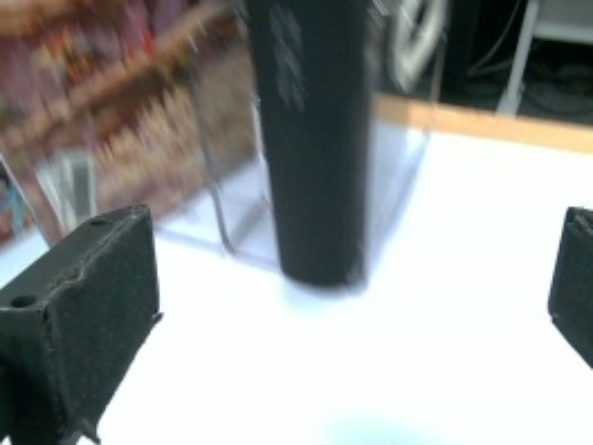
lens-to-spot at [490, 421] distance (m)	0.192
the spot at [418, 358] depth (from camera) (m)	0.216
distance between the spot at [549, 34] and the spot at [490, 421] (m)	1.694
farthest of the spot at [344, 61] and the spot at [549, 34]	spot at [549, 34]
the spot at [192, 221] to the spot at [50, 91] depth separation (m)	0.067
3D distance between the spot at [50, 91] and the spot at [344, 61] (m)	0.145
